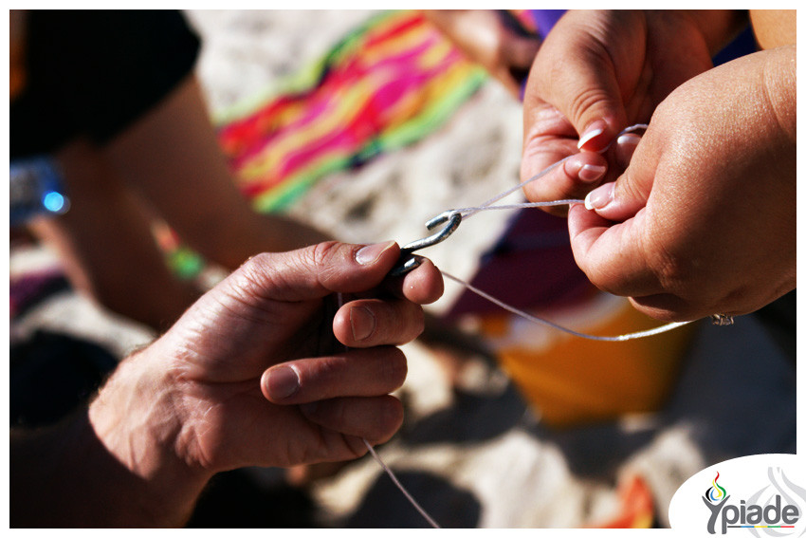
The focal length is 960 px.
Operator: Estimate the camera's range to the orange bucket. Answer in inches. Roughly is fine. Write numbers in words.
Robot: Forty-five inches.
Operator: Estimate the camera's range to point (365, 421). Answer in inches. Roughly is fine. Write numbers in words.
Robot: Thirty-two inches.
Operator: Estimate the camera's range to point (475, 30). Answer in inches. Roughly is fine. Write numbers in words.
Robot: Forty-eight inches.
Operator: Estimate the camera's range to point (682, 161). Answer in inches. Roughly is fine. Write numbers in words.
Robot: Twenty-seven inches.
Operator: Estimate the camera's range to point (143, 266). Answer in inches. Roughly is fine. Write numbers in words.
Robot: Fifty-five inches.
